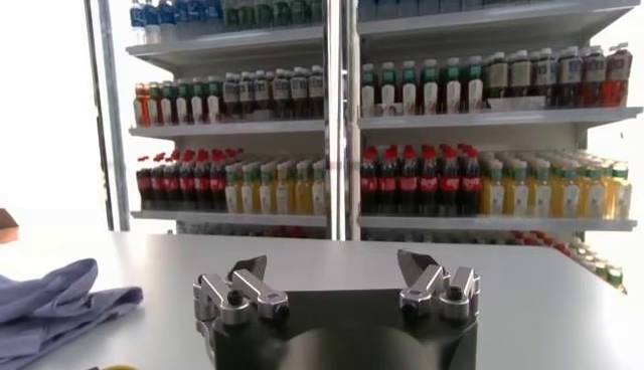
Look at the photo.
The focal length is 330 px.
1. Tell me the distance from the camera to the T-shirt seen at (x=50, y=302). I need it in cm.
42 cm
2. If I'm looking through this camera, how far away is pixel (x=64, y=127) in cm?
226 cm
3. dist the T-shirt seen at (x=50, y=302) to pixel (x=534, y=242) in cm?
138 cm
4. Which lies at the greater depth: pixel (x=68, y=208) or pixel (x=534, y=242)?
pixel (x=68, y=208)
5. Need the closer of pixel (x=497, y=50) and pixel (x=33, y=56) to the camera.
pixel (x=497, y=50)
6. Which one is more distant from the lens: pixel (x=621, y=30) or pixel (x=81, y=157)?
pixel (x=81, y=157)
